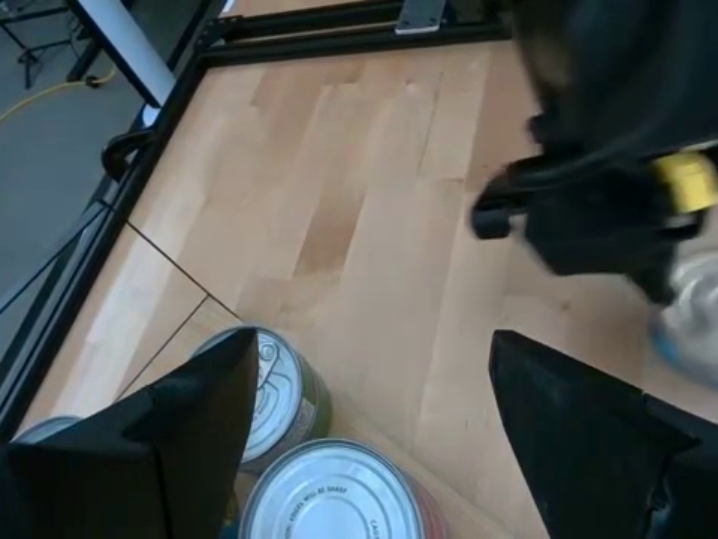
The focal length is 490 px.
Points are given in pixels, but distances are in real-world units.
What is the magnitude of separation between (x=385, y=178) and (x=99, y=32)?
184.7cm

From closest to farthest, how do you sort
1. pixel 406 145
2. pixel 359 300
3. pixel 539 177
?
pixel 539 177
pixel 359 300
pixel 406 145

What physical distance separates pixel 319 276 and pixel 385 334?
0.088 meters

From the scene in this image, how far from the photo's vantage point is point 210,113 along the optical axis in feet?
2.026

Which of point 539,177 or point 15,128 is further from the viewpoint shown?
point 15,128

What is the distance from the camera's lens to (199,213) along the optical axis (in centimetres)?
53.0

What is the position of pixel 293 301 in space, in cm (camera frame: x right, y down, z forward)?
(-6.0, 2.9, 43.9)

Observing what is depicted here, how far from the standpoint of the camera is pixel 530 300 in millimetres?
383

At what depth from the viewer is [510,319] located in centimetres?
37.9

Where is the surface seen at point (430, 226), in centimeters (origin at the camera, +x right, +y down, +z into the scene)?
(6.3, -3.8, 44.1)

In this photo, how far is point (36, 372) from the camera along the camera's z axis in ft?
1.535

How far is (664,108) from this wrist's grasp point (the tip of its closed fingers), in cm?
14.3

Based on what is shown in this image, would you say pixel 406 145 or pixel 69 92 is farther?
pixel 69 92

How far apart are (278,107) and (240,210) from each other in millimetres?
153

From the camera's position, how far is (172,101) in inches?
24.72

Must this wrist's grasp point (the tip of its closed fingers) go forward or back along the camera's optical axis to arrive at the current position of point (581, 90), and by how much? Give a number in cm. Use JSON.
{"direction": "forward", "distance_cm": 6.7}

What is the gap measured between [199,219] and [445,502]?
0.382 meters

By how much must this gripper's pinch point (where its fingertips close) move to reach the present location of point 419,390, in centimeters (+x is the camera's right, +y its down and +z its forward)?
(4.3, 7.1, 26.0)

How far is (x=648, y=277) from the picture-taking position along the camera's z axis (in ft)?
1.011

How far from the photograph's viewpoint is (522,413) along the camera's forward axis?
9.3 centimetres

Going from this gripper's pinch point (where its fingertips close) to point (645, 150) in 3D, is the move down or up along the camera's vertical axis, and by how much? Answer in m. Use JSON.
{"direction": "up", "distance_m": 0.064}

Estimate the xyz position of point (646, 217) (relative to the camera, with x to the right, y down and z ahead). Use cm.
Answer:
(12.6, -2.3, 22.0)

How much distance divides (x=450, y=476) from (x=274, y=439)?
0.135 metres

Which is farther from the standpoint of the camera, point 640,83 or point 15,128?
point 15,128

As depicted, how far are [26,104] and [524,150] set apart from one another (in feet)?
10.691

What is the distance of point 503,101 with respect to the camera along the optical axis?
49.2 cm

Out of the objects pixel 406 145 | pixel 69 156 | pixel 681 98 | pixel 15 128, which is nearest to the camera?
pixel 681 98
